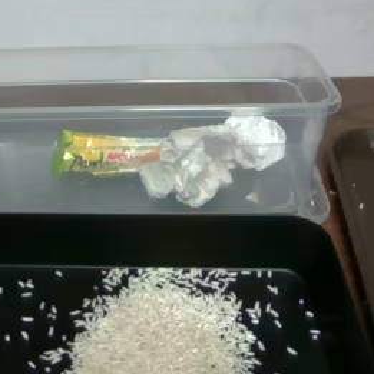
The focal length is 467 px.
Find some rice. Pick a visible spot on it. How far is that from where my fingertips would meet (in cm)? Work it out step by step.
Where the fingertips would meet: pixel (158, 317), depth ≈ 9.5 cm
Rice: pixel (161, 339), depth ≈ 27.7 cm
Ahead = object depth - fingertip depth = 27.7 - 9.5 = 18.2 cm
Right of the fingertips ≈ -0.1 cm
Down from the fingertips ≈ 7.7 cm
Straight-line distance = sqrt(ahead^2 + right^2 + down^2) = sqrt(18.2^2 + (-0.1)^2 + 7.7^2) = 19.8 cm
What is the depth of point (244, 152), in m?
0.351
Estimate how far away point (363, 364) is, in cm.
23.1
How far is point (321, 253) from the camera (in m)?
0.294
